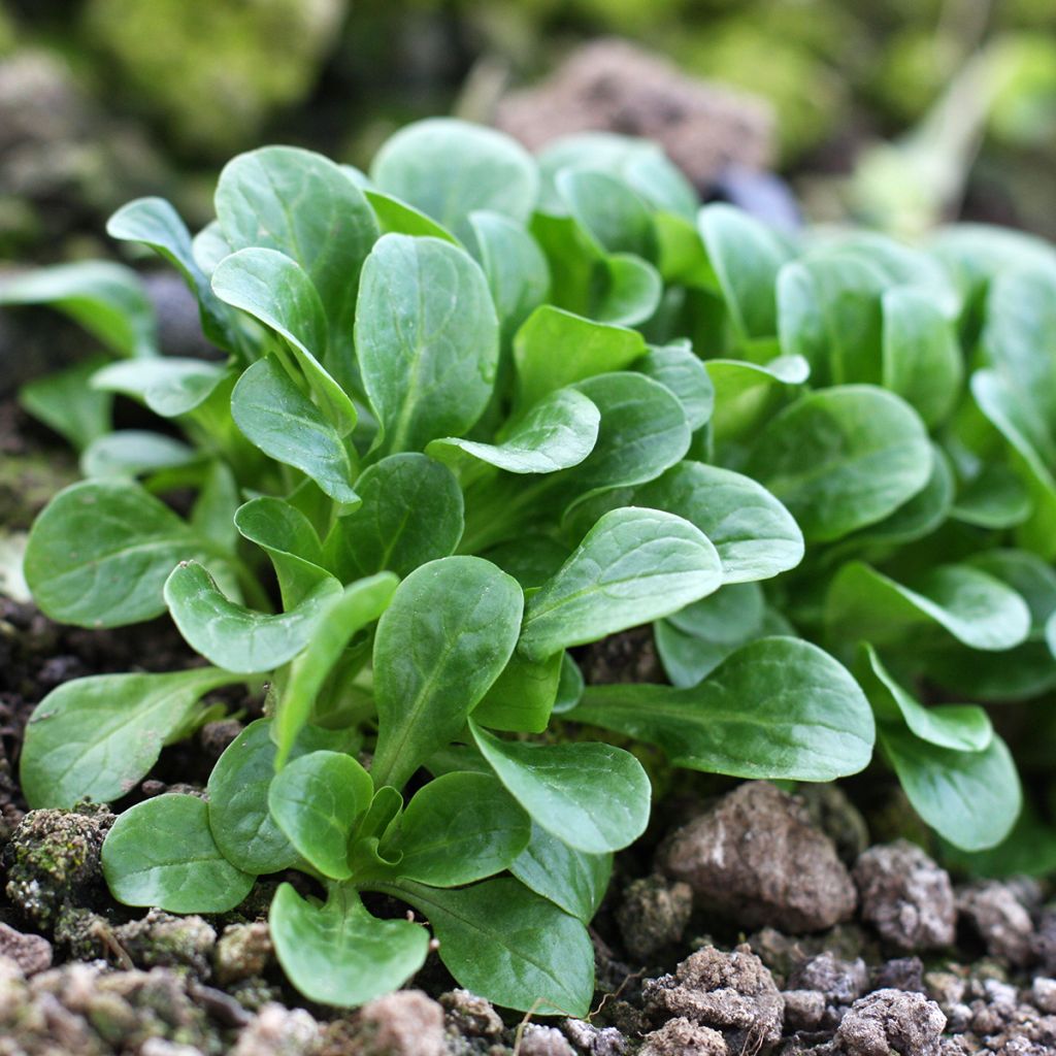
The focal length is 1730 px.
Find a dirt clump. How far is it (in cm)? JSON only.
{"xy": [761, 862], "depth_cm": 28.8}
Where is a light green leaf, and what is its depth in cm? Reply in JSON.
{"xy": [749, 716], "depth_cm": 27.8}
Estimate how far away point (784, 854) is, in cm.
29.1
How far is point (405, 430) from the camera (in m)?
0.281
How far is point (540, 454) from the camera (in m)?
0.263
